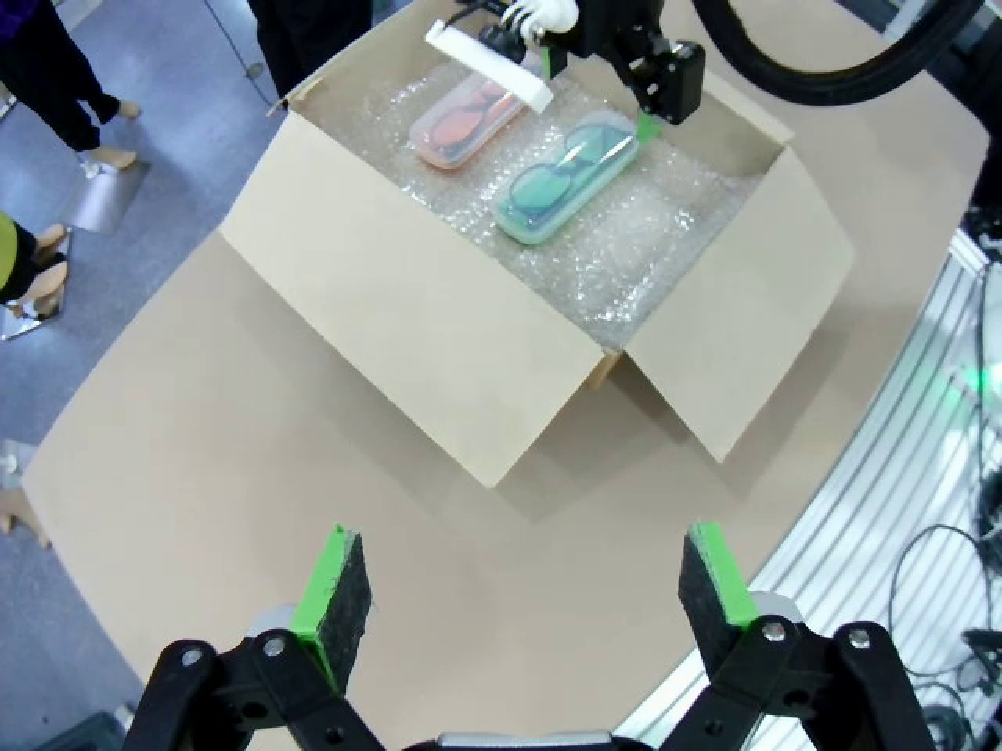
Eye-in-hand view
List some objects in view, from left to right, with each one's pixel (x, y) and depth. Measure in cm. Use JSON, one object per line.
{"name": "cardboard box", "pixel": [454, 340], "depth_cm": 39.8}
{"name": "teal goggles case", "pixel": [542, 197], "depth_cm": 47.5}
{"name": "clear bubble wrap", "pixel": [619, 257], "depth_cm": 48.4}

